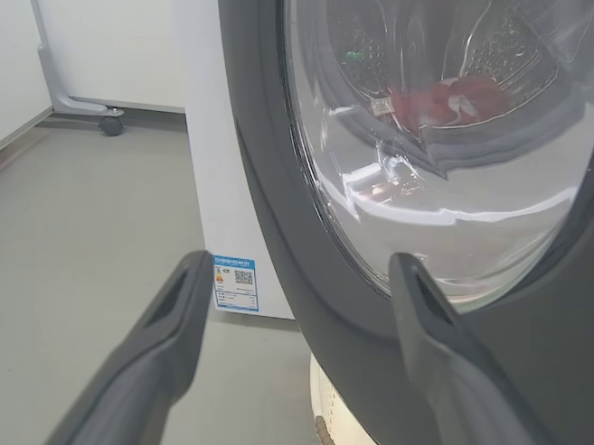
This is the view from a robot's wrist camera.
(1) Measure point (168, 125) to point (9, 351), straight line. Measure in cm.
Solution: around 70.1 cm
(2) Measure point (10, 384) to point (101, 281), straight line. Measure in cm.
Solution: around 20.1 cm
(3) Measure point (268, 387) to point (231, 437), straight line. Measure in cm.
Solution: around 7.7 cm
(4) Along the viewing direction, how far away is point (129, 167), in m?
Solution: around 1.016 m
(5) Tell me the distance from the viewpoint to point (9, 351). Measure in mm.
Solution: around 625 mm
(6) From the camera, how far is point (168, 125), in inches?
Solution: around 46.1 in
